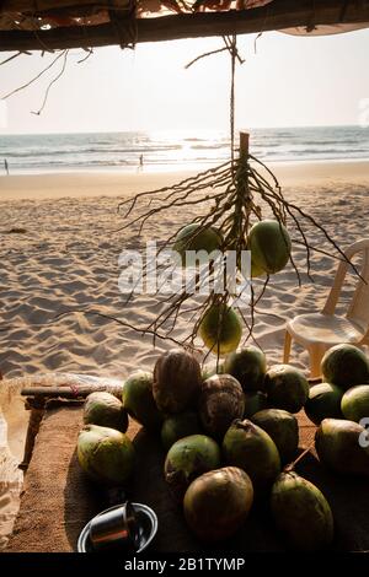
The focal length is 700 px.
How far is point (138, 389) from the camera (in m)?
2.123
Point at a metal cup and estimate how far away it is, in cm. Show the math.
Pixel: (116, 529)
Endpoints: (90, 539), (137, 522)
Size in the image = sqrt((137 - 90)^2 + (539 - 522)^2) = 50 px
Real size: about 12.2 cm
Distance = focal length * real size / size in the image = 700 * 12.2 / 50 = 170.8 cm
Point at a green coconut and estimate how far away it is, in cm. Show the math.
Pixel: (301, 513)
Endpoints: (281, 474), (320, 549)
Size in the image = sqrt((320 - 281)^2 + (549 - 474)^2) = 85 px
Real size: about 21.1 cm
Distance = focal length * real size / size in the image = 700 * 21.1 / 85 = 173.8 cm
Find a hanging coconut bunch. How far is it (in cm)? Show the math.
Pixel: (218, 238)
Endpoints: (193, 346), (247, 135)
Size in the image = sqrt((247 - 193)^2 + (346 - 135)^2) = 218 px
Real size: about 58.6 cm
Distance = focal length * real size / size in the image = 700 * 58.6 / 218 = 188.2 cm
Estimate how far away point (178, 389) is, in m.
1.986
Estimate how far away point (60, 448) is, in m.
2.172
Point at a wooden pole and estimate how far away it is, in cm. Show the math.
Pixel: (70, 391)
Endpoints: (21, 392), (121, 389)
Size in the image = sqrt((121 - 21)^2 + (392 - 389)^2) = 100 px
Real size: about 35.3 cm
Distance = focal length * real size / size in the image = 700 * 35.3 / 100 = 247.1 cm
